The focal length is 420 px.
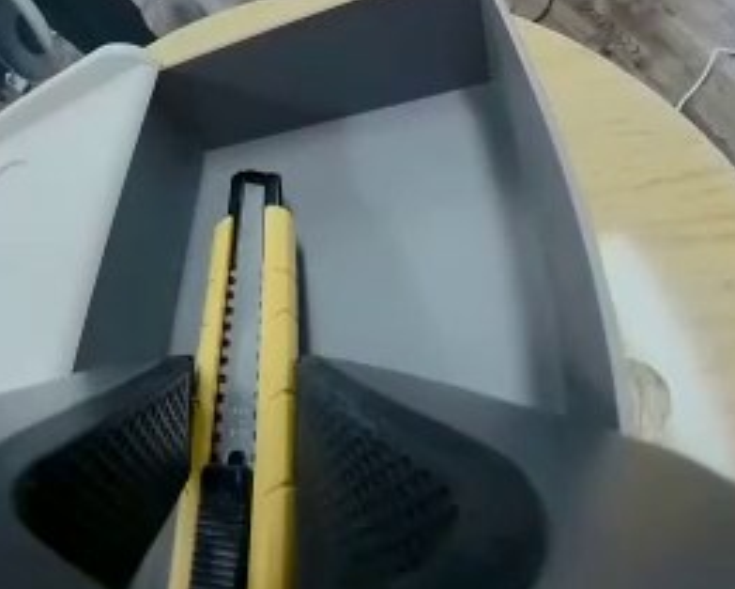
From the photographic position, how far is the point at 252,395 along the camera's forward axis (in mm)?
116

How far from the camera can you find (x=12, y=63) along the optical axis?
91.5cm

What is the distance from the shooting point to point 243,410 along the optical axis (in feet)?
0.377

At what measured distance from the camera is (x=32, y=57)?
0.931 metres

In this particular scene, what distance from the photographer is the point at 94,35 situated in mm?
1020

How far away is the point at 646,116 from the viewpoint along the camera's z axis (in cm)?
12.8

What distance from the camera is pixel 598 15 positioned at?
0.817 m

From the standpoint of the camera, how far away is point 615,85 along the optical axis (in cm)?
13.2
